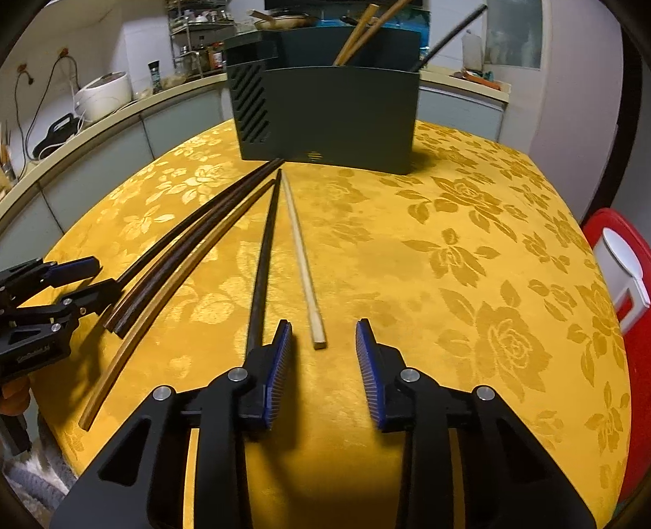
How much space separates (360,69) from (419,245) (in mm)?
170

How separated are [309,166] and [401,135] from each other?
10.5cm

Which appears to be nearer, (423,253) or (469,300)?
(469,300)

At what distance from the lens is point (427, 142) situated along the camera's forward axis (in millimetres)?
335

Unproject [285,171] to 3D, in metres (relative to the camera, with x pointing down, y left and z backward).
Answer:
(-0.101, 0.043, -0.262)

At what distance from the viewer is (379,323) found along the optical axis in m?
0.134

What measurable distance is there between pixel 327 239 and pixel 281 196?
7.5 centimetres

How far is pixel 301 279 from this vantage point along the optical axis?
0.510 ft

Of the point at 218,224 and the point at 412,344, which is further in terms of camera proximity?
the point at 218,224

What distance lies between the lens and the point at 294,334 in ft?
0.427

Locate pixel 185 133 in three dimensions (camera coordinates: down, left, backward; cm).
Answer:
(-53.7, 56.8, -82.4)

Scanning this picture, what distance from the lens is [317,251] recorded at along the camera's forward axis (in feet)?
0.567

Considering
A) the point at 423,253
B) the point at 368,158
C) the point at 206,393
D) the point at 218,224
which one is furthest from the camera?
the point at 368,158

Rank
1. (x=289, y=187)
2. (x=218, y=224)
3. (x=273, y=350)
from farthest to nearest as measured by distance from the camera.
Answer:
(x=289, y=187)
(x=218, y=224)
(x=273, y=350)

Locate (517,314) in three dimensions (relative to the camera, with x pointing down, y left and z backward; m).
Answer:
(0.033, -0.127, -0.130)

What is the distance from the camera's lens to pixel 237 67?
20.3cm

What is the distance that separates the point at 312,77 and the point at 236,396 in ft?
0.851

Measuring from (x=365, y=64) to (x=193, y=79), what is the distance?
4.213ft

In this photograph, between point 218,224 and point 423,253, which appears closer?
point 423,253

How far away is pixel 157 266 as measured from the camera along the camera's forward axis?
0.522ft

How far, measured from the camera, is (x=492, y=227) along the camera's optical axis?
0.632 ft

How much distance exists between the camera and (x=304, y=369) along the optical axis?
116 millimetres

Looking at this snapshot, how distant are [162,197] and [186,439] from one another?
27.0 centimetres
